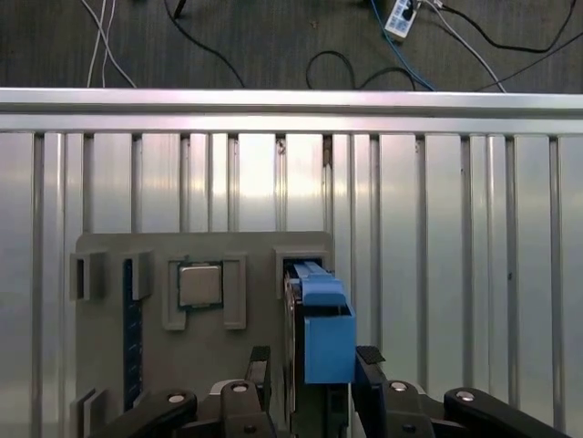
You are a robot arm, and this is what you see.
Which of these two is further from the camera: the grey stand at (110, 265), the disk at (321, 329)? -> the grey stand
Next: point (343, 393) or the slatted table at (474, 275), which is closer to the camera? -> point (343, 393)
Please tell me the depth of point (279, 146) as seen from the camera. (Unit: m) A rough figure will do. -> 0.31 m
